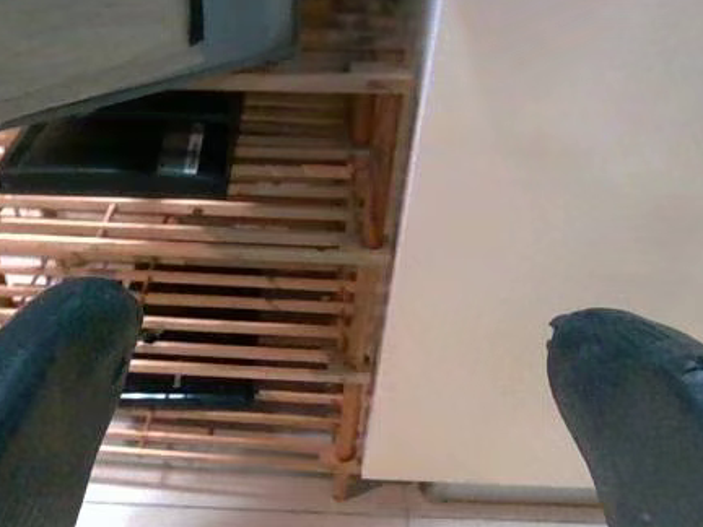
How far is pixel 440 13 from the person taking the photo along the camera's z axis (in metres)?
0.452

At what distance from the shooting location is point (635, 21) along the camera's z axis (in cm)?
43.9

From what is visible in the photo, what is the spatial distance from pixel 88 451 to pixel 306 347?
2.454 feet

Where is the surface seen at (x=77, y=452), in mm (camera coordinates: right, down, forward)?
(-34, 23, 78)

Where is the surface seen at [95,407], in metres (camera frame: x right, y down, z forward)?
(-0.034, 0.019, 0.084)

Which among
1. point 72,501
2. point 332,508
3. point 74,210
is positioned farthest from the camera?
point 332,508

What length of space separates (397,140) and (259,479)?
0.550m

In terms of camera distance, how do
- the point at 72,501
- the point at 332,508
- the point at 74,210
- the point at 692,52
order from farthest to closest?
1. the point at 332,508
2. the point at 74,210
3. the point at 692,52
4. the point at 72,501

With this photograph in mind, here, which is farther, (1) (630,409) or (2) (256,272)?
(2) (256,272)

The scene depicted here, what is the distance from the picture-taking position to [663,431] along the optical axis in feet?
0.256

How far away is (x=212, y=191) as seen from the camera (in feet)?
2.244

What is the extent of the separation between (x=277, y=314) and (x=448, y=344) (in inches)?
9.76

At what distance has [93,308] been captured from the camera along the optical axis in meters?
0.085

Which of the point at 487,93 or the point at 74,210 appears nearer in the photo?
the point at 487,93

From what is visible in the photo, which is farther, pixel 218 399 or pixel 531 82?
pixel 218 399

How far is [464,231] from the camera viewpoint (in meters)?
0.570

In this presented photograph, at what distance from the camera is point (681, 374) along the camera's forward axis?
7.7 centimetres

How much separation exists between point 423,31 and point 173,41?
0.591 ft

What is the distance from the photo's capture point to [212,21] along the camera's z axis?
0.461 metres

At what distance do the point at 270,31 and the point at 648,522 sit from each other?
0.482m

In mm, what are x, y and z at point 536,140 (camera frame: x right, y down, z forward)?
(136, -92, 503)

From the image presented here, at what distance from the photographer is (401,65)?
0.531 meters

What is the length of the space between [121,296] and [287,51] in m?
0.473
